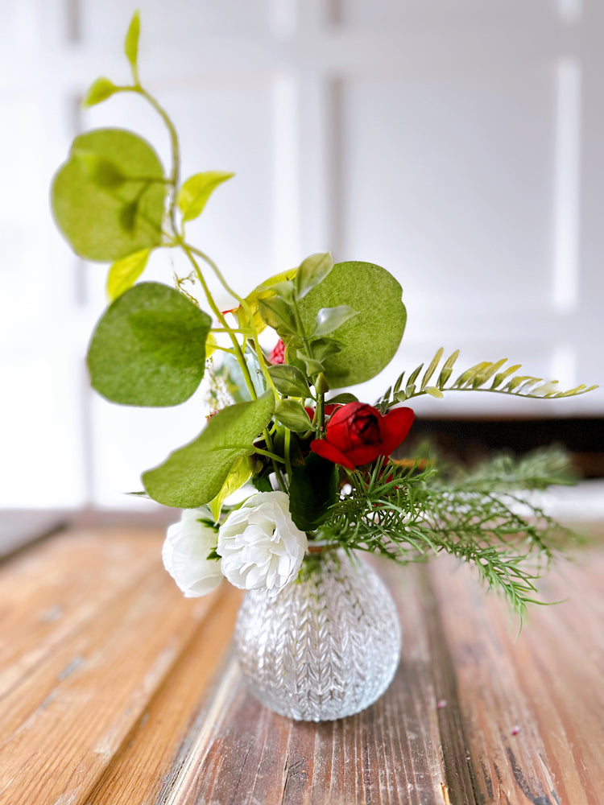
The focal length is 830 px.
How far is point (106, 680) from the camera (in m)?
0.566
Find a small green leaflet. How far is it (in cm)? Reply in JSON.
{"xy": [133, 41], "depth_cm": 38.3}
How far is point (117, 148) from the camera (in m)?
0.374
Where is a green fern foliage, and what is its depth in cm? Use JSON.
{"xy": [459, 518], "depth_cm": 51.3}
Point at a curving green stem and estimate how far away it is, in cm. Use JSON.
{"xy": [216, 270], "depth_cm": 38.7}
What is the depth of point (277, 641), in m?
0.484
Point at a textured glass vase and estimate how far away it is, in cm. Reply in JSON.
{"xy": [320, 640], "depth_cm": 48.0}
